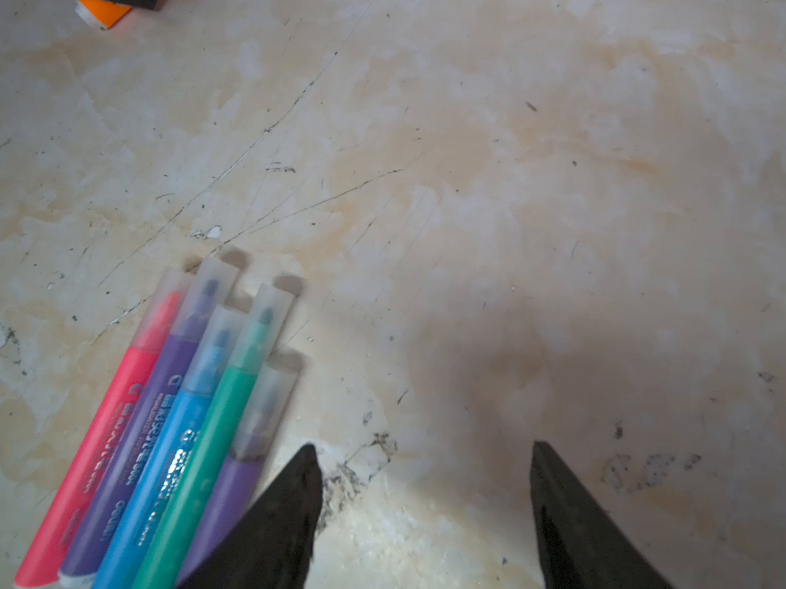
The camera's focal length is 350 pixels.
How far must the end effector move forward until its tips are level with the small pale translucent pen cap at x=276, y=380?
56 millimeters

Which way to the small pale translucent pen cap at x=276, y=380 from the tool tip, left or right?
Left

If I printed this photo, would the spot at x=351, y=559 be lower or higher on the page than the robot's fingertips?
Lower

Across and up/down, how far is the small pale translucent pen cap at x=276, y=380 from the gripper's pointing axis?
Left 67 millimeters and down 23 millimeters

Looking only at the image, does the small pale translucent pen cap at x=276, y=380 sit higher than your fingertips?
Yes

